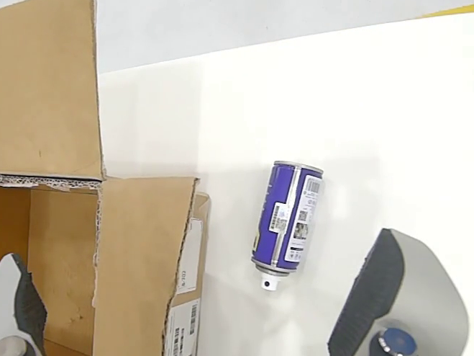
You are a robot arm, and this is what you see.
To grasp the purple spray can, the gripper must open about 4.5 cm.
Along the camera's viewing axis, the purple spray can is 29.8 cm out.
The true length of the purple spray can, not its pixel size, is 11.7 cm.
